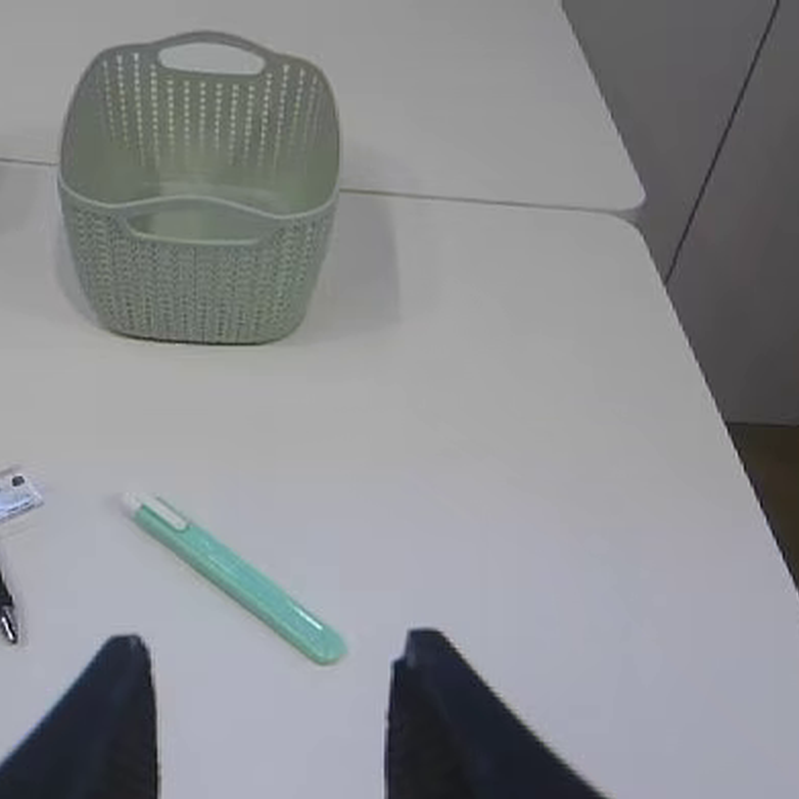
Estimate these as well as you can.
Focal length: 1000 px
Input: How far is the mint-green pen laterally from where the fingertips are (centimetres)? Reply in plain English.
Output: Looks like 0.9 centimetres left.
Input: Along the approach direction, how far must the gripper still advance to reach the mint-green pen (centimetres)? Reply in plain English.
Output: Something like 28.0 centimetres.
